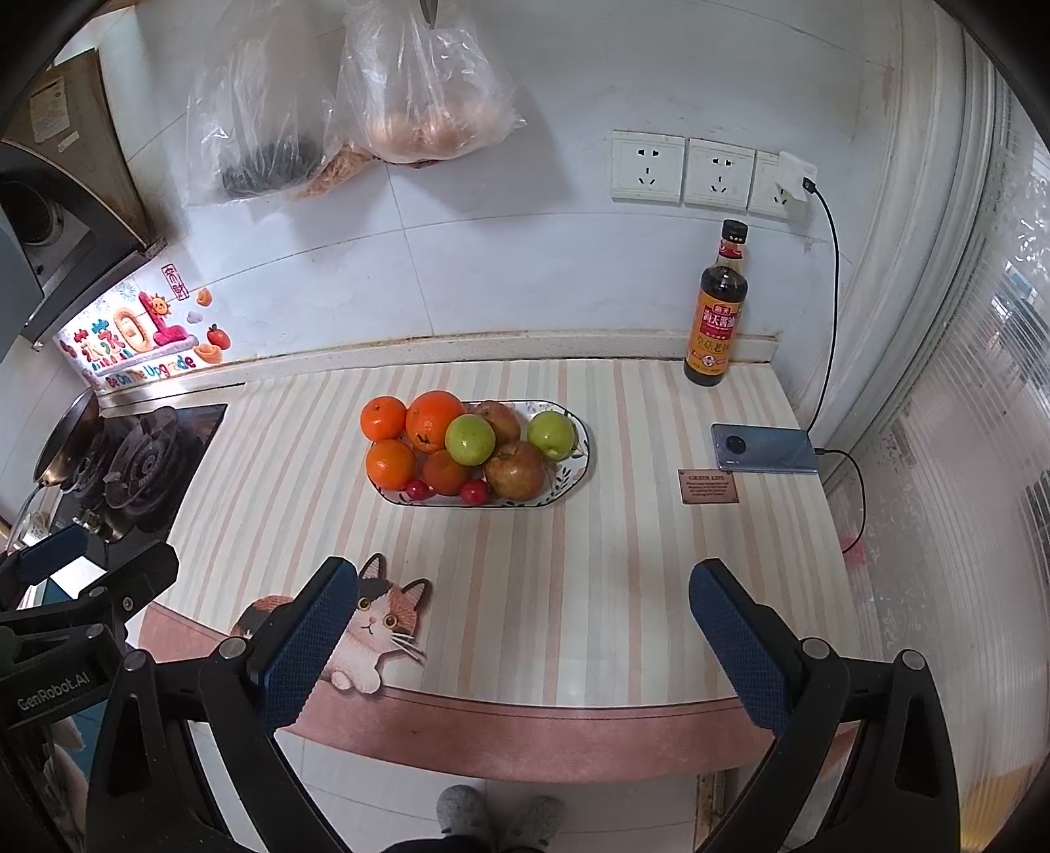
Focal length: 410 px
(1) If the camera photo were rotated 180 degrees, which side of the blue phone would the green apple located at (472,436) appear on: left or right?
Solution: right
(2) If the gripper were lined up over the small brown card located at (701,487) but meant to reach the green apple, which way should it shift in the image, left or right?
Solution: left
